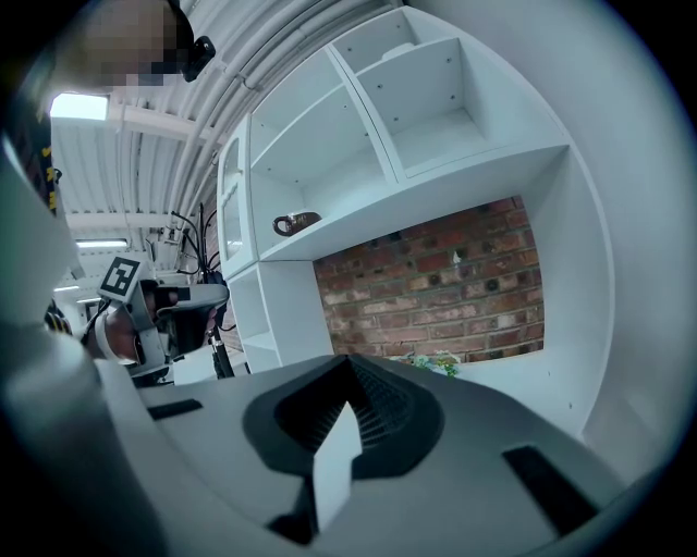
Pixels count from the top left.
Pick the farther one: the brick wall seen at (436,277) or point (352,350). point (352,350)
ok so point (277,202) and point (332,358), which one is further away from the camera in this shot point (277,202)
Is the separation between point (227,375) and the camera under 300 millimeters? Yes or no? no
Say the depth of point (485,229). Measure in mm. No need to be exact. 405
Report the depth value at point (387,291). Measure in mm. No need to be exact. 582
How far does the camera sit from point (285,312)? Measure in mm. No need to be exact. 474
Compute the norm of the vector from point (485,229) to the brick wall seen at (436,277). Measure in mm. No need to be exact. 217
